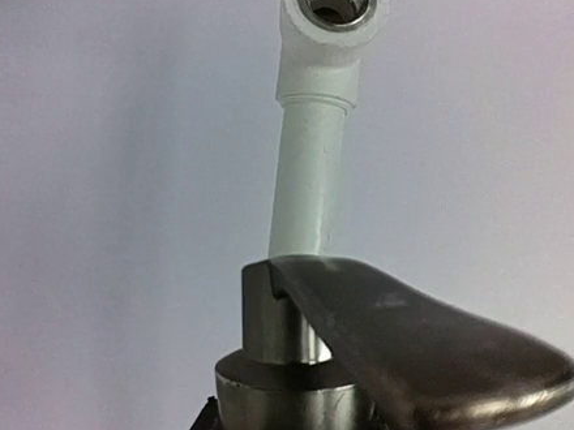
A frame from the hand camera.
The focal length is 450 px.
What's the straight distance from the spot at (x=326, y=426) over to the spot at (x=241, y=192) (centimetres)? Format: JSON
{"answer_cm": 41.9}

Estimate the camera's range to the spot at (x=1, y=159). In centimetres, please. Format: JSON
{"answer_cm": 44.7}

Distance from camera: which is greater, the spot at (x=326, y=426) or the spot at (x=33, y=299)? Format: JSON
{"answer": "spot at (x=33, y=299)"}

